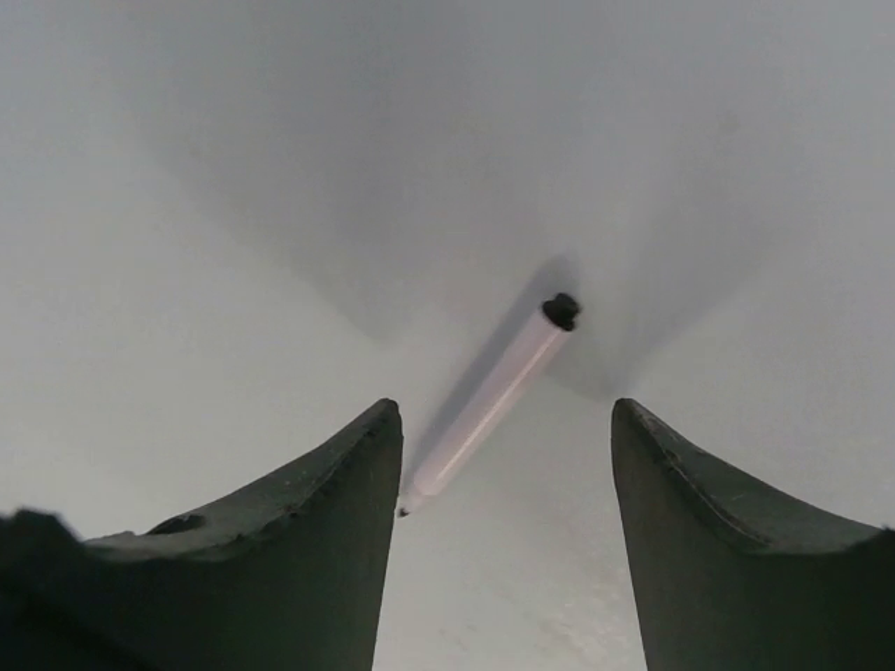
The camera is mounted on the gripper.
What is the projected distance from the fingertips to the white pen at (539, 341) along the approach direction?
Ignoring sideways offset, the white pen at (539, 341) is ahead of the fingertips along the tool axis by 1.5 cm.

